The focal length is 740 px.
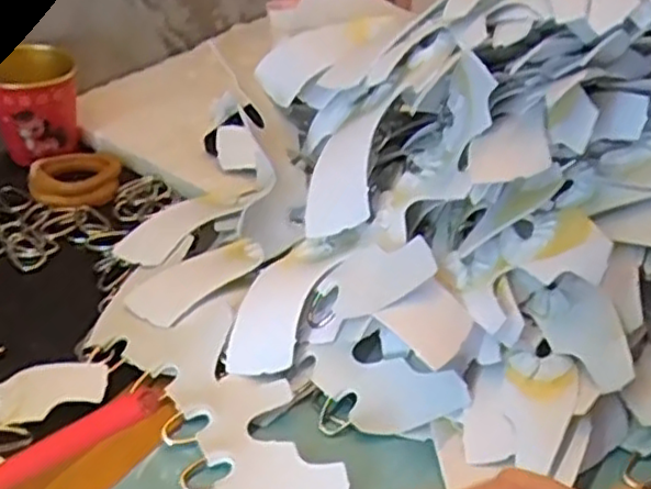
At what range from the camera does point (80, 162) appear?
0.560 metres

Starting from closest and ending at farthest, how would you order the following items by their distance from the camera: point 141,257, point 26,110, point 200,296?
point 200,296
point 141,257
point 26,110

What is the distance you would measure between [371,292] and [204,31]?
46.2 cm

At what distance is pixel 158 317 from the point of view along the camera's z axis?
0.413 meters

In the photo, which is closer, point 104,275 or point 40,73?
point 104,275

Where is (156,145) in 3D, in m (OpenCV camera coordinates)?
(-0.135, -0.079, 0.589)

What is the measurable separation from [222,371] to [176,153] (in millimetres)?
227

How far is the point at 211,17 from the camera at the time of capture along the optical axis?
0.733m

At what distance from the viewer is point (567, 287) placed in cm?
34.7

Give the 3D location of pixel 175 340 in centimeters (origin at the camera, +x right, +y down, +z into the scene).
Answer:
(-8.2, 5.2, 40.1)

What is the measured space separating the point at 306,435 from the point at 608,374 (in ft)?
0.484

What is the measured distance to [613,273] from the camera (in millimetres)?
338

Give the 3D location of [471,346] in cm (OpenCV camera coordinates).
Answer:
(7.2, 5.0, 36.0)

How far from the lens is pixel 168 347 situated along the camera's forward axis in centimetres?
40.0

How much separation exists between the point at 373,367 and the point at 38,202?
11.38 inches

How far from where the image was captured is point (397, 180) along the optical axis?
0.395 metres

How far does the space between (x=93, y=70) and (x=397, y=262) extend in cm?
39.5

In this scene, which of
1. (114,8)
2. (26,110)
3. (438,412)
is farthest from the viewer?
(114,8)

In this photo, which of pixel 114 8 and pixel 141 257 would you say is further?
pixel 114 8

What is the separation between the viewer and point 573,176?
35.7 cm

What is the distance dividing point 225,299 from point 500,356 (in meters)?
0.151

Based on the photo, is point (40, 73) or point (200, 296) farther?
point (40, 73)

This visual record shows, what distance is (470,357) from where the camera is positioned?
363 mm
